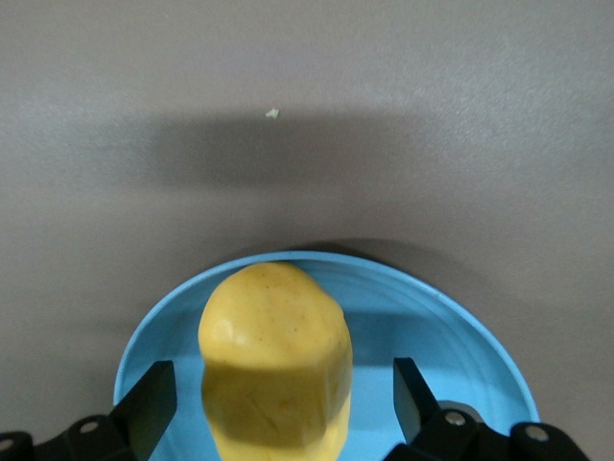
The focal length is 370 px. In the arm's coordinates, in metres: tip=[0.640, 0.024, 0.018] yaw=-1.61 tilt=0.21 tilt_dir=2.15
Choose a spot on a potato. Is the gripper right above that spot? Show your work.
Potato: pixel (276, 355)
Where the gripper would land: (284, 367)
Gap right in the image ≈ 0.005 m, ignoring height (the point only appears left of the landing spot because of the viewpoint)
Gap up in the image ≈ 0.026 m
Image right, in the arm's axes = (cos(yaw), sin(yaw)) = (cos(-1.61), sin(-1.61)) = (-0.039, -0.999)
Image up, in the arm's axes = (-sin(yaw), cos(yaw)) = (0.999, -0.039)
Move = gap right * image right + gap up * image up = 0.005 * (-0.039, -0.999) + 0.026 * (0.999, -0.039) = (0.026, -0.006) m
Goal = tip + move = (0.640, 0.024) + (0.026, -0.006) = (0.666, 0.018) m
Distance to move = sqrt(0.026^2 + (-0.006)^2) = 0.027 m
Lined up (within 0.02 m)? 0.027 >= 0.02, so no
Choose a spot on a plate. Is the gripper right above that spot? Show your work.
Plate: pixel (452, 337)
Where the gripper would land: (284, 367)
Gap right in the image ≈ 0.073 m
Gap up in the image ≈ 0.014 m
Image right, in the arm's axes = (cos(yaw), sin(yaw)) = (cos(-1.61), sin(-1.61)) = (-0.039, -0.999)
Image up, in the arm's axes = (-sin(yaw), cos(yaw)) = (0.999, -0.039)
Move = gap right * image right + gap up * image up = 0.073 * (-0.039, -0.999) + 0.014 * (0.999, -0.039) = (0.011, -0.073) m
Goal = tip + move = (0.640, 0.024) + (0.011, -0.073) = (0.651, -0.049) m
Distance to move = sqrt(0.011^2 + (-0.073)^2) = 0.074 m
Lined up (within 0.02 m)? 0.074 >= 0.02, so no
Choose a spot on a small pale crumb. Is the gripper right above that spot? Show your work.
Small pale crumb: pixel (272, 113)
Where the gripper would land: (284, 367)
Gap right in the image ≈ -0.007 m
Gap up in the image ≈ 0.109 m
Image right, in the arm's axes = (cos(yaw), sin(yaw)) = (cos(-1.61), sin(-1.61)) = (-0.039, -0.999)
Image up, in the arm's axes = (-sin(yaw), cos(yaw)) = (0.999, -0.039)
Move = gap right * image right + gap up * image up = -0.007 * (-0.039, -0.999) + 0.109 * (0.999, -0.039) = (0.109, 0.003) m
Goal = tip + move = (0.640, 0.024) + (0.109, 0.003) = (0.749, 0.027) m
Distance to move = sqrt(0.109^2 + 0.003^2) = 0.109 m
Lined up (within 0.02 m)? 0.109 >= 0.02, so no
